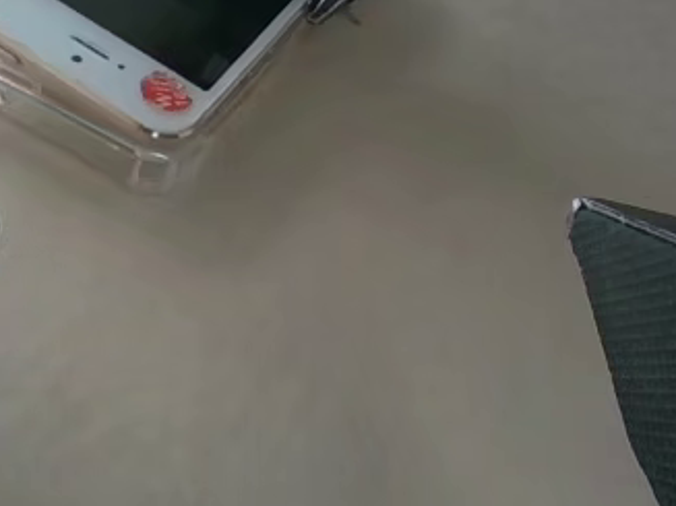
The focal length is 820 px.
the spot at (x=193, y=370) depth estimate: 5.4 inches
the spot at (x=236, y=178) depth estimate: 6.7 inches
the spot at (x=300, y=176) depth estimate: 6.9 inches
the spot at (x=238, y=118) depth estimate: 7.1 inches
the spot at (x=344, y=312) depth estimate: 6.1 inches
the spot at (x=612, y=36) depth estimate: 9.2 inches
